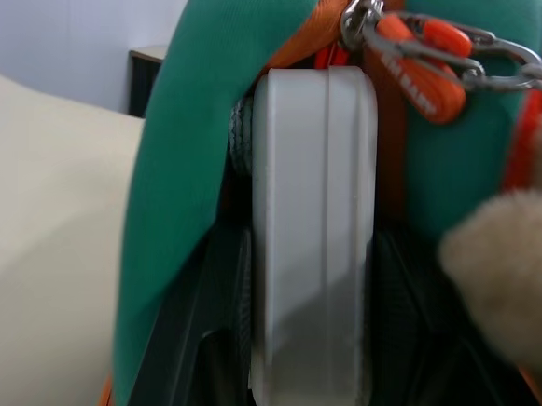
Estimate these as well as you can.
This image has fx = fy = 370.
ok so pixel x=76, y=31 and pixel x=145, y=306, which one is further away from the camera in this shot
Answer in JSON. -> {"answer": "pixel x=76, y=31"}
the depth at the white box at pixel x=312, y=234 in mm? Answer in JSON. -> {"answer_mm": 74}
What's the distance from my viewpoint to pixel x=131, y=249 in mm? Answer in JSON. -> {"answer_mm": 75}
Could you work out the distance between pixel x=241, y=6 and the white box at pixel x=312, y=234 in mm? Answer in JSON. -> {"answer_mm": 48}
Quick one: depth of pixel x=241, y=6 in mm? Answer in JSON. -> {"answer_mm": 73}
Pixel x=335, y=33 is how far from the camera in mm? Answer in JSON. -> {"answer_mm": 78}
I want to know how far pixel x=403, y=60 is from the camera. Give it in mm. Answer in JSON. -> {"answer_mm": 72}
